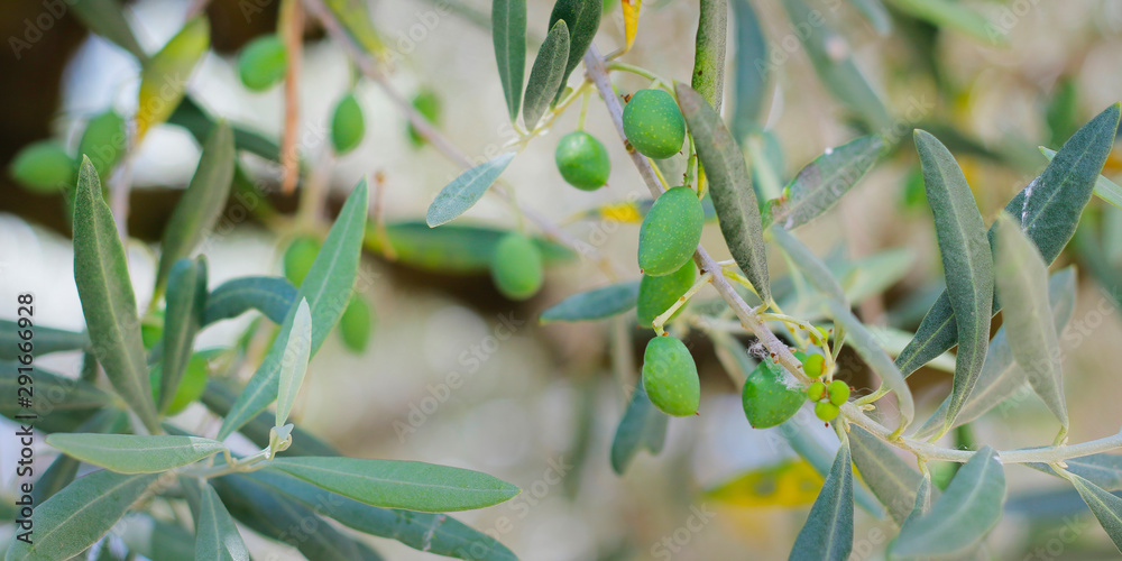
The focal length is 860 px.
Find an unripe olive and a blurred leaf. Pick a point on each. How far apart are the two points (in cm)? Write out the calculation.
Unripe olive: pixel (670, 231), depth ≈ 16.1 cm
Blurred leaf: pixel (960, 261), depth ≈ 17.0 cm
Difference across the image ≈ 5.9 cm
Depth difference = 17.0 - 16.1 = 0.9 cm
Straight-line distance = √(difference across the image² + depth difference²) = √(5.9² + 0.9²) = 6.0 cm
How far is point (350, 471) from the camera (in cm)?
18.0
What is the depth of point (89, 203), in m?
0.179
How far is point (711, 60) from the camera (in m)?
0.168
